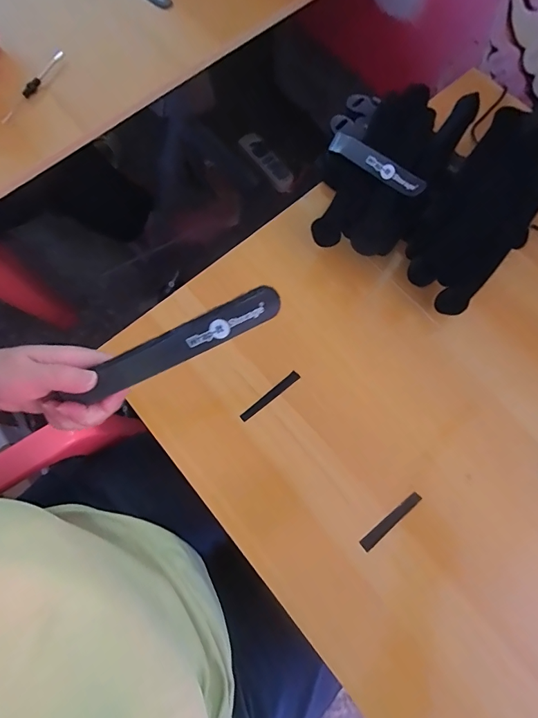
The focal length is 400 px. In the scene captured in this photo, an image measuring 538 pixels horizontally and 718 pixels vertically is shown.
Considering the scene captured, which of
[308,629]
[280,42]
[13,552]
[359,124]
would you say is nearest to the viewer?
[13,552]

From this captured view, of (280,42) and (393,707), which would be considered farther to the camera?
(280,42)

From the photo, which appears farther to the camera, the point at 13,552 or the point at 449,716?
the point at 449,716

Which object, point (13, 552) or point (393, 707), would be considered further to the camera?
point (393, 707)

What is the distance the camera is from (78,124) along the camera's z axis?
1.484 ft

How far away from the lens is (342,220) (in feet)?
1.336

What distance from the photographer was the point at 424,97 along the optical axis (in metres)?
0.453

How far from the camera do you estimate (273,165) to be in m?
1.047

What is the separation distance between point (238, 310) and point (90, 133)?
0.346 m

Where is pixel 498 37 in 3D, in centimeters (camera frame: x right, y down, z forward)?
(30.7, -43.1, 53.5)

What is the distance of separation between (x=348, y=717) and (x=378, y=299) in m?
0.817

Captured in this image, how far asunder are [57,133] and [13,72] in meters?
0.124

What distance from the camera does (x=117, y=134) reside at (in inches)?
42.19

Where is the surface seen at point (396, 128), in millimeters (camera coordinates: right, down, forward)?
(138, -250, 433)

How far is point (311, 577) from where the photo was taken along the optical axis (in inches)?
21.90

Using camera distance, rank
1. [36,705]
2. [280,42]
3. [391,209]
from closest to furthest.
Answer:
1. [36,705]
2. [391,209]
3. [280,42]

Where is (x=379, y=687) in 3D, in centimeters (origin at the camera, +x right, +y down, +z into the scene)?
(12.8, 38.2, 46.4)

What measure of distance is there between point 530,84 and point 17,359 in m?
0.697

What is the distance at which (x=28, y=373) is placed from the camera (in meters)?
0.290

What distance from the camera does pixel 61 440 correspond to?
41.9cm

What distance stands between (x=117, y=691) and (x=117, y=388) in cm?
17.5

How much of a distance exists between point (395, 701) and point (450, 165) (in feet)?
1.958

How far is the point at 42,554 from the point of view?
22.9 cm
